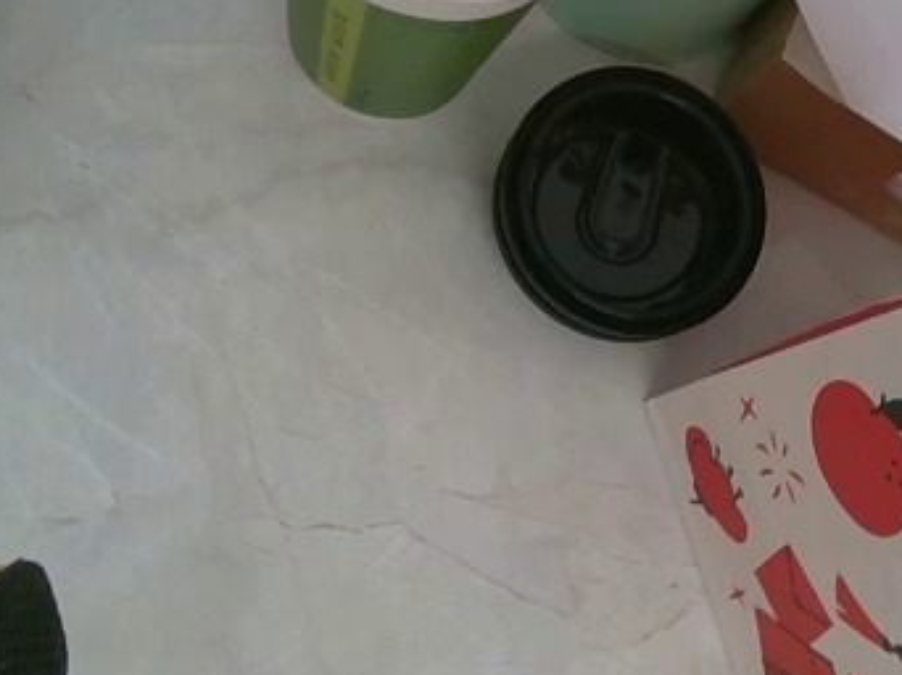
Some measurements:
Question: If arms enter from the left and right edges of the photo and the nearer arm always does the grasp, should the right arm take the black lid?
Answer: yes

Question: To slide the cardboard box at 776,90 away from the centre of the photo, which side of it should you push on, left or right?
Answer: left

